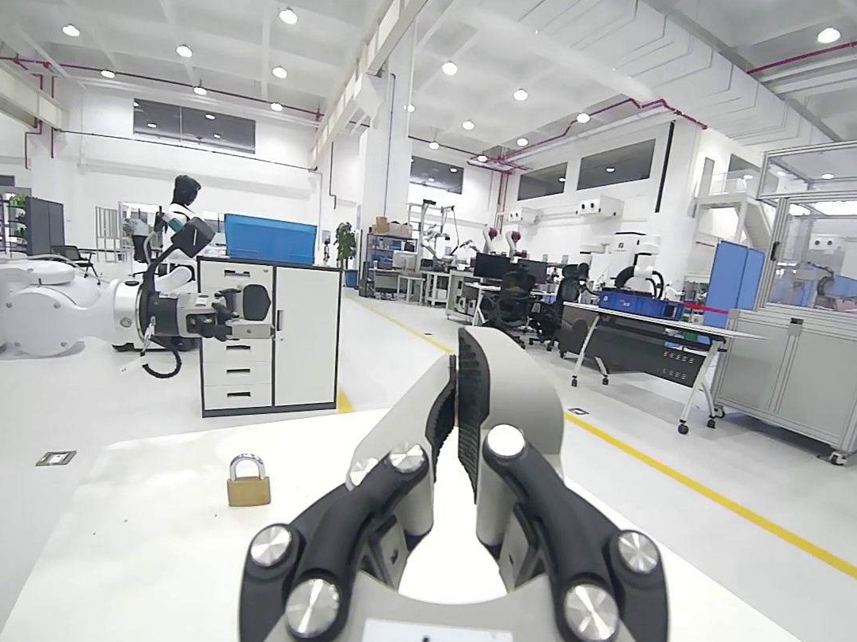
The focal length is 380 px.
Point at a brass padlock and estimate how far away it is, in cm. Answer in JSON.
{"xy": [245, 489], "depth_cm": 43.5}
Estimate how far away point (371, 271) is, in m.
6.67
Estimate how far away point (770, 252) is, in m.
2.76
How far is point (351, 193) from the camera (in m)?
7.20
